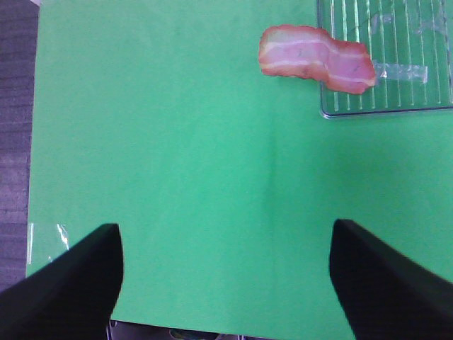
To land the fingertips on the bacon, translate the gripper 6.8 centimetres right, 4.8 centimetres up and 19.7 centimetres forward.
